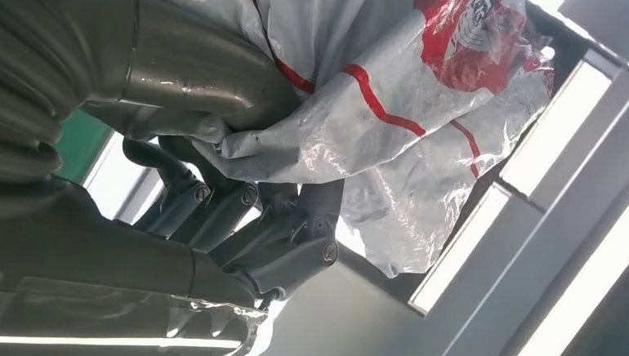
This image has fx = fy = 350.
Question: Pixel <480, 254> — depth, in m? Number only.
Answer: 2.62

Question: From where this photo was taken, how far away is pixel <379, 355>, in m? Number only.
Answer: 2.51

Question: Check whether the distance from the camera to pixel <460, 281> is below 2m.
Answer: Nope

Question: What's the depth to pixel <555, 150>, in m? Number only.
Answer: 2.66

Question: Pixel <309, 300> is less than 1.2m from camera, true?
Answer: Nope

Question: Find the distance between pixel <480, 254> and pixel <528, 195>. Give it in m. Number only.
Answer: 0.58

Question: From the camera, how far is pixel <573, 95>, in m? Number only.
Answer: 2.63

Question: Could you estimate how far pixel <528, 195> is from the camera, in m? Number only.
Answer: 2.66

